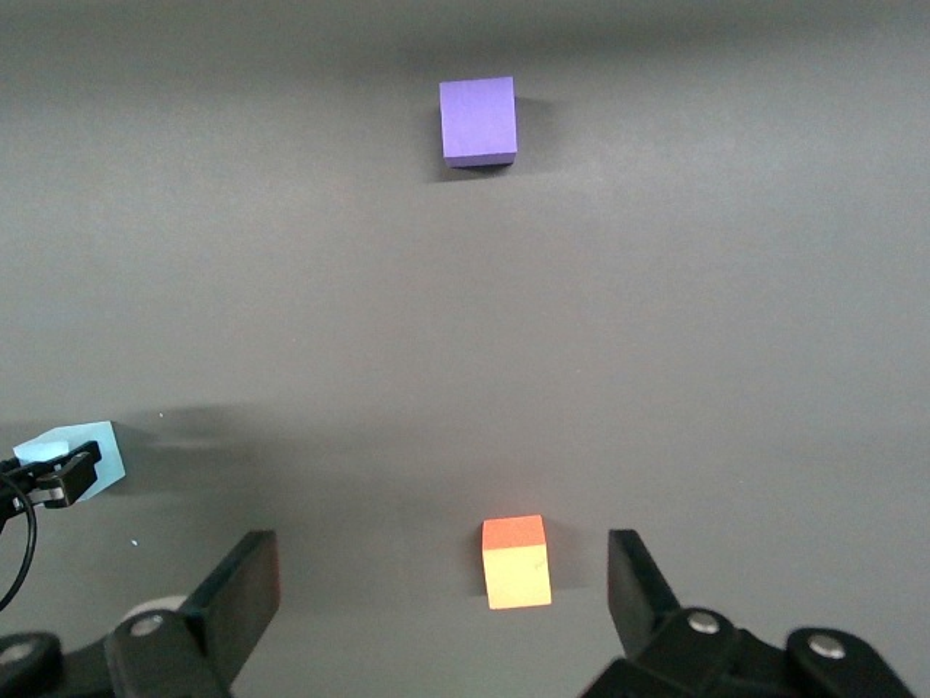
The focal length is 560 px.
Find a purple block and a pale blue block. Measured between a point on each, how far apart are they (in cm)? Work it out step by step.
Purple block: at (475, 108), depth ≈ 46.3 cm
Pale blue block: at (55, 442), depth ≈ 52.4 cm
Gap in the image plane ≈ 48.8 cm
Depth gap = 52.4 - 46.3 = 6.1 cm
Total distance = √(gap in the image plane² + depth gap²) = √(48.8² + 6.1²) = 49.2 cm
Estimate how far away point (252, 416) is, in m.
0.577
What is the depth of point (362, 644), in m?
0.619
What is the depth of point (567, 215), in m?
0.529
